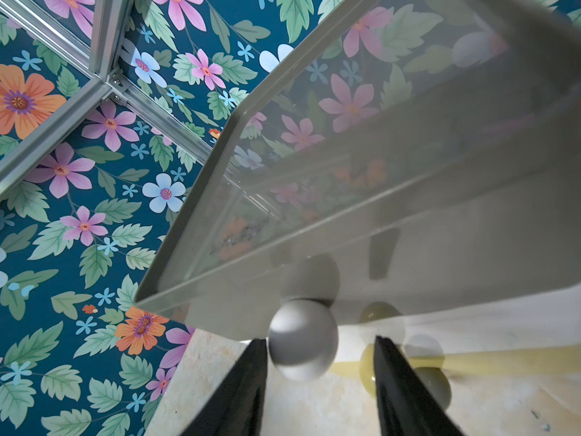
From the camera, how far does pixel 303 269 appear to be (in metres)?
0.09

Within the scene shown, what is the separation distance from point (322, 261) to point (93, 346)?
64.0cm

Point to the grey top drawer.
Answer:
(444, 257)

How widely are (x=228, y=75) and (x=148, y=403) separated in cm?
65.8

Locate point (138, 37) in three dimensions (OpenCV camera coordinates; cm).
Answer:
(-25.1, -28.1, 42.6)

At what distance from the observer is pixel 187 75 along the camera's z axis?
455 millimetres

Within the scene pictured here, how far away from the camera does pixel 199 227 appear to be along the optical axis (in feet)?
0.53

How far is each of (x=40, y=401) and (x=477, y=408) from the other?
0.68 metres

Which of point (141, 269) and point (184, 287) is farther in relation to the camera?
point (141, 269)

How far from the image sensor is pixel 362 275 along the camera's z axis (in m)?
0.08

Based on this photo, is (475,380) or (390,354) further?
(475,380)

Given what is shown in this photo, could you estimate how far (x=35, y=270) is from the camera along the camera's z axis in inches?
19.09

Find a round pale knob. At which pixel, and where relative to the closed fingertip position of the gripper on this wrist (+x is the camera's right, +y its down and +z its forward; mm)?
(302, 336), offset (-5, -8, -4)

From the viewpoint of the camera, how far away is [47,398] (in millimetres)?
487

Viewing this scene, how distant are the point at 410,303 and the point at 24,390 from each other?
2.203ft

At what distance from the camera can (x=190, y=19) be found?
0.36 meters

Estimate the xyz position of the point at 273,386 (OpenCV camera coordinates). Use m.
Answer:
(-0.020, 0.199, 0.317)

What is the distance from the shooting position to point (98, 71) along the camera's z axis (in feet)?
1.67

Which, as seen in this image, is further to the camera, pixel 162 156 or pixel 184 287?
pixel 162 156
